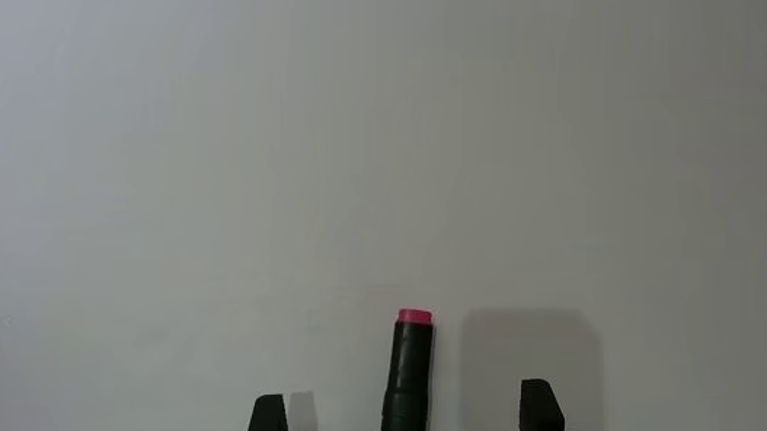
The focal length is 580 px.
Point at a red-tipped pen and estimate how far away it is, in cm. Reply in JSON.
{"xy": [408, 389], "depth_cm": 20.1}
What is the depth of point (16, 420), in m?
0.20
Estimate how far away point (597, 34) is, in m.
0.26
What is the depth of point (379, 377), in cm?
21.7
